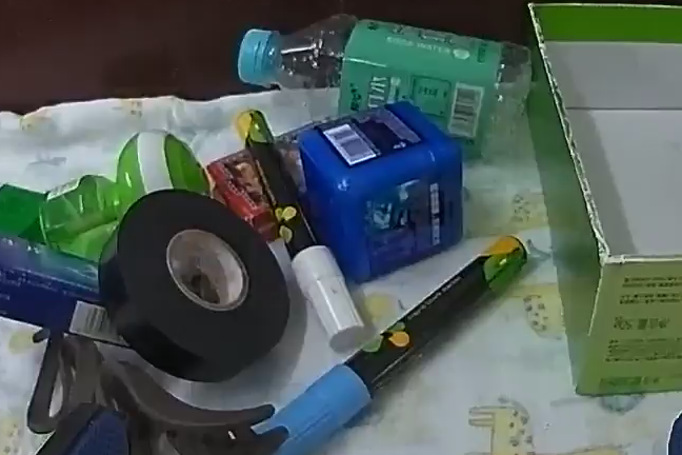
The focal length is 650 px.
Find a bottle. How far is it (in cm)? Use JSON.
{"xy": [466, 86], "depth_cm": 30.2}
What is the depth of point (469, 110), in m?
0.306
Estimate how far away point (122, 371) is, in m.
0.193
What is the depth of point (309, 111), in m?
0.361
